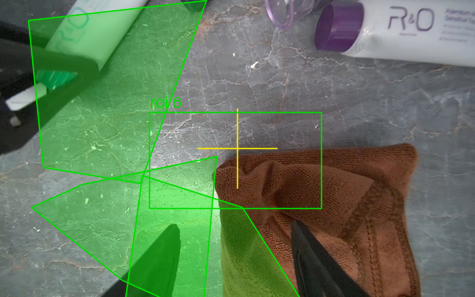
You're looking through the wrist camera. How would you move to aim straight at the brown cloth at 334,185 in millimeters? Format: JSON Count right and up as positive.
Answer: {"right_mm": 65, "up_mm": 17}
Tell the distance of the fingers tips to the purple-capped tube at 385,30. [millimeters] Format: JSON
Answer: {"value_mm": 154}
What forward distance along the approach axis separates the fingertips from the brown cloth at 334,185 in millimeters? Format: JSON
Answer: {"value_mm": 25}
